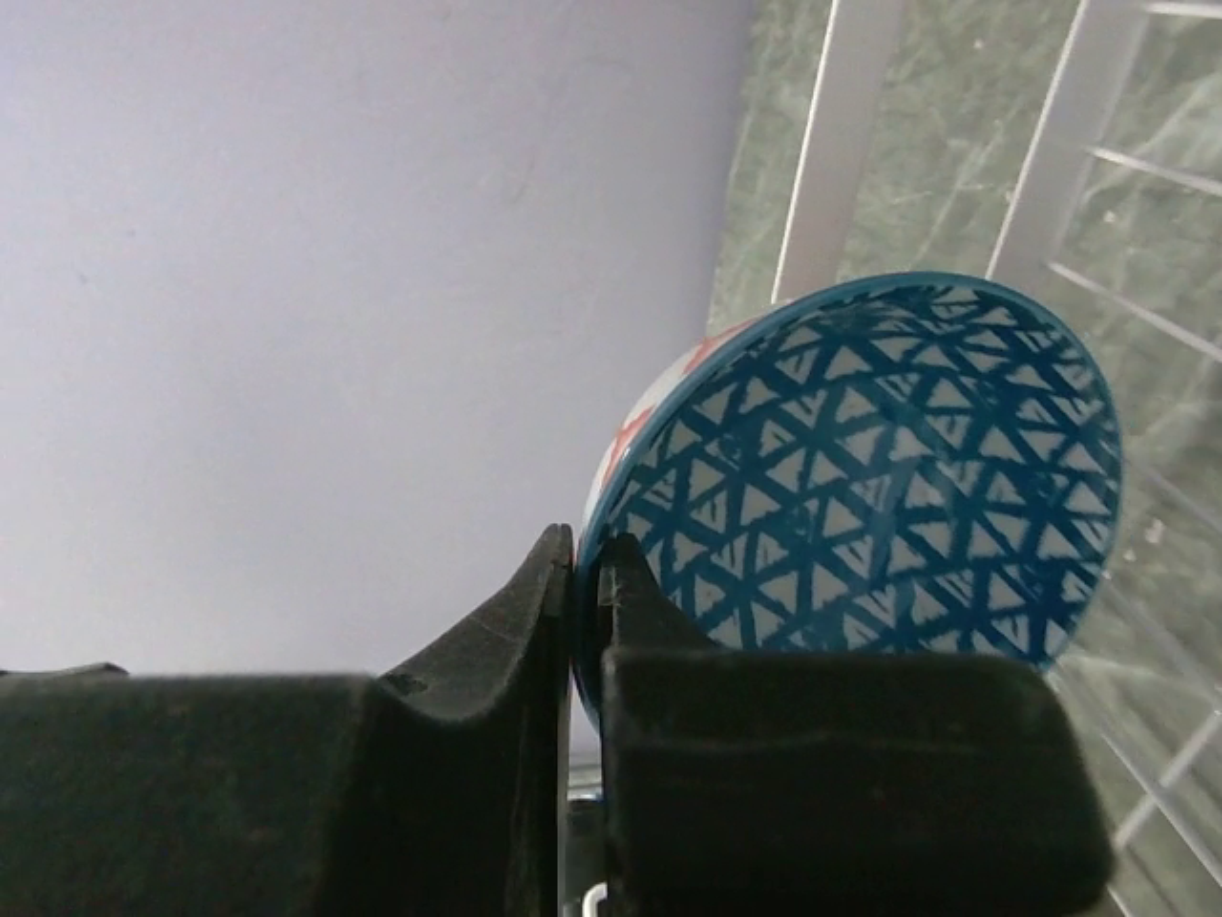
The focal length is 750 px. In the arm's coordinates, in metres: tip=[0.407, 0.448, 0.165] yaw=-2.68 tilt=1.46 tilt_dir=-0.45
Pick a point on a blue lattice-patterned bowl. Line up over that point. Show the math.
Blue lattice-patterned bowl: pixel (875, 469)
Going straight down, the gripper lands at: (1078, 532)
Gap right in the image ≈ -0.017 m
Gap up in the image ≈ 0.014 m
Image right, in the arm's axes = (cos(yaw), sin(yaw)) = (cos(-2.68), sin(-2.68)) = (-0.895, -0.445)
Image up, in the arm's axes = (-sin(yaw), cos(yaw)) = (0.445, -0.895)
Move = gap right × image right + gap up × image up = -0.017 × (-0.895, -0.445) + 0.014 × (0.445, -0.895) = (0.021, -0.005) m
Target = tip + move = (0.407, 0.448) + (0.021, -0.005) = (0.428, 0.443) m
Length of the move = √(0.021² + (-0.005)²) = 0.022 m
Lined up already (within 0.02 m)? 0.022 ≥ 0.02, so no
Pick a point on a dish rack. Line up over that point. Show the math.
Dish rack: pixel (1135, 682)
Going straight down, the gripper lands at: (1078, 532)
Gap right in the image ≈ -0.030 m, after correcting for the viewing angle (in raw pixels, the point is right of the landing spot)
Gap up in the image ≈ -0.044 m
Image right, in the arm's axes = (cos(yaw), sin(yaw)) = (cos(-2.68), sin(-2.68)) = (-0.895, -0.445)
Image up, in the arm's axes = (-sin(yaw), cos(yaw)) = (0.445, -0.895)
Move = gap right × image right + gap up × image up = -0.030 × (-0.895, -0.445) + (-0.044) × (0.445, -0.895) = (0.007, 0.053) m
Target = tip + move = (0.407, 0.448) + (0.007, 0.053) = (0.414, 0.501) m
Length of the move = √(0.007² + 0.053²) = 0.053 m
Lined up already (within 0.02 m)? 0.053 ≥ 0.02, so no
